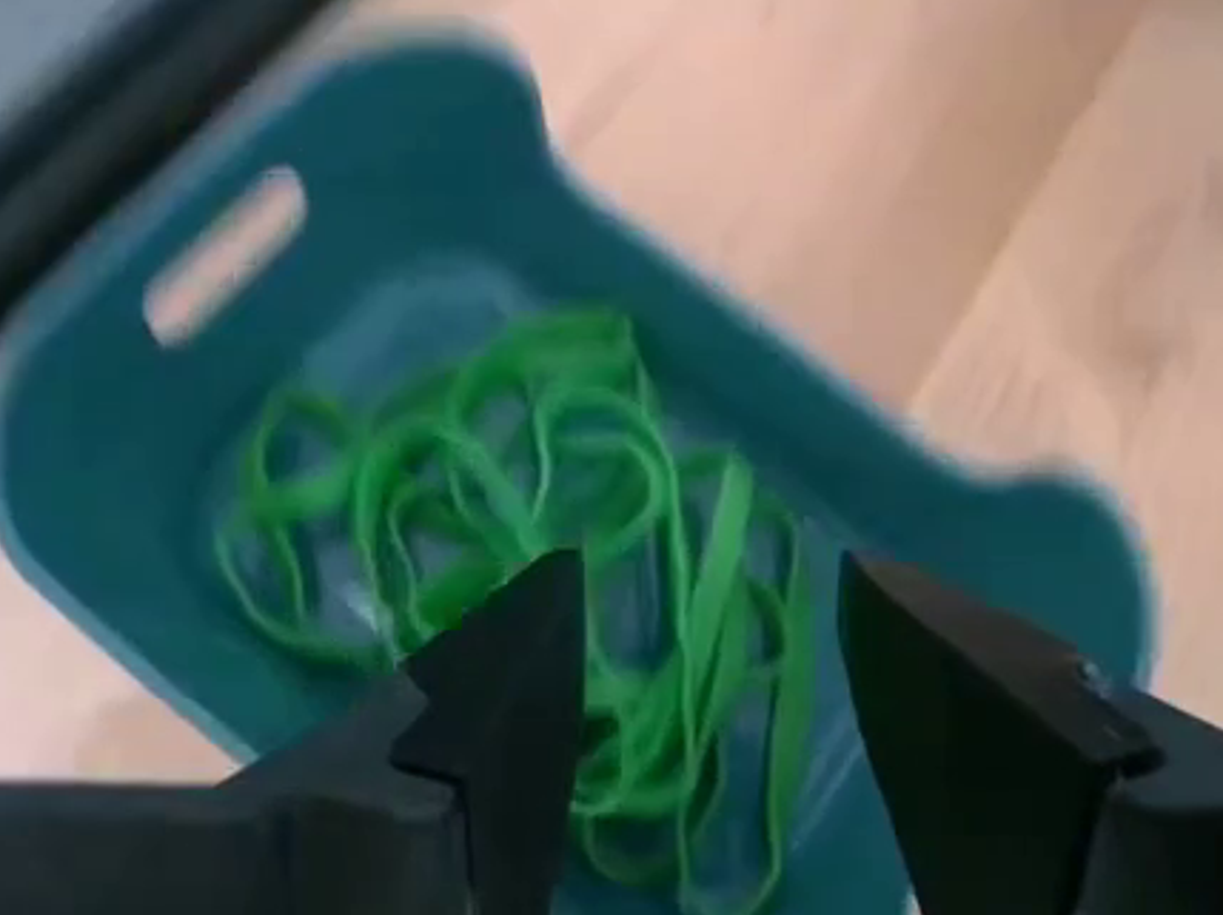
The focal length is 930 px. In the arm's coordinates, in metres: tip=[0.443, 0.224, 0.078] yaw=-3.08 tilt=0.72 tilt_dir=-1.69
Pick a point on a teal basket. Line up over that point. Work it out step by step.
Teal basket: pixel (454, 238)
Spot straight below the gripper: (641, 663)
Error right in the image ≈ -0.036 m
Error up in the image ≈ 0.080 m
Image right, in the arm's axes = (cos(yaw), sin(yaw)) = (cos(-3.08), sin(-3.08)) = (-0.998, -0.062)
Image up, in the arm's axes = (-sin(yaw), cos(yaw)) = (0.062, -0.998)
Move = error right × image right + error up × image up = -0.036 × (-0.998, -0.062) + 0.080 × (0.062, -0.998) = (0.041, -0.078) m
New position = tip + move = (0.443, 0.224) + (0.041, -0.078) = (0.484, 0.146) m
Distance to move = √(0.041² + (-0.078)²) = 0.088 m
Lined up already (within 0.02 m)? 0.088 ≥ 0.02, so no
